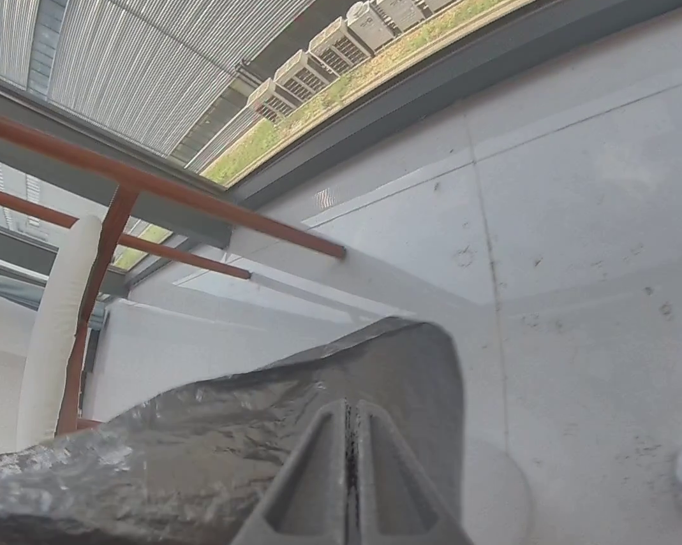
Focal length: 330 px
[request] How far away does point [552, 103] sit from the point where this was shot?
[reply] 39.7 cm.
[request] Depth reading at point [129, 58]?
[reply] 54.2 cm.
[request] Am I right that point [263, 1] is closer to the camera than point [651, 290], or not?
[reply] No.
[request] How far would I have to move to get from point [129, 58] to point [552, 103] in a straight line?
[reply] 80.2 cm.
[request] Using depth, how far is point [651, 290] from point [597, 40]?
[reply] 39.0 cm.
